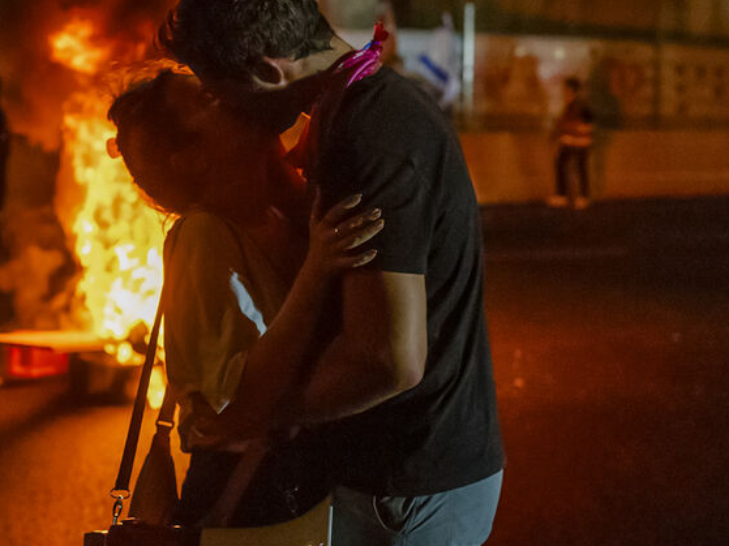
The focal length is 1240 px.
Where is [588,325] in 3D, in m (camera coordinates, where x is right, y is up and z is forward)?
(1.63, -0.38, 9.08)

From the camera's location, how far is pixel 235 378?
207 cm

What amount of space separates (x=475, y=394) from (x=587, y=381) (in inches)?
210

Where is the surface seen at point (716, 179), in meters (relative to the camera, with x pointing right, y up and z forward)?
(5.51, 1.47, 19.49)

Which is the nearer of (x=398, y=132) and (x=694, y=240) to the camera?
(x=398, y=132)

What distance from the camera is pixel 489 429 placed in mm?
2245

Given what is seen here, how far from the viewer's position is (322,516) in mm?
2149

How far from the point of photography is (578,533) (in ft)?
16.1

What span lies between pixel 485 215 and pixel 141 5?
386 inches

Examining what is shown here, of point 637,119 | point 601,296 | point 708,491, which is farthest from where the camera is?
point 637,119

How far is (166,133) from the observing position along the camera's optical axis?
2230 millimetres

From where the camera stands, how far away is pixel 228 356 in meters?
2.08

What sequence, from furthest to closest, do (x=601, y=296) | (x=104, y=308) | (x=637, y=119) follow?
(x=637, y=119)
(x=601, y=296)
(x=104, y=308)

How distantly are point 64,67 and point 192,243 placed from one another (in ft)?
16.6

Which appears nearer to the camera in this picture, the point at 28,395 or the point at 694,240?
the point at 28,395

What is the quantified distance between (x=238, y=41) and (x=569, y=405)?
5.15 meters

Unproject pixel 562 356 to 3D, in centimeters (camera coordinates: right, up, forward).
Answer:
(128, -54, 806)

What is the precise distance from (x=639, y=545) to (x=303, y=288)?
3184 mm

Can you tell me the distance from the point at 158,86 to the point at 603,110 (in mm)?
23233

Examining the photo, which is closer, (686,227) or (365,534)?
(365,534)

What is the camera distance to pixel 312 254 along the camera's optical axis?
6.52 feet

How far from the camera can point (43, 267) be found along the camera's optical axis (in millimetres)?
7971

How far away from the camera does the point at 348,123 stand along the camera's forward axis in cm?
197
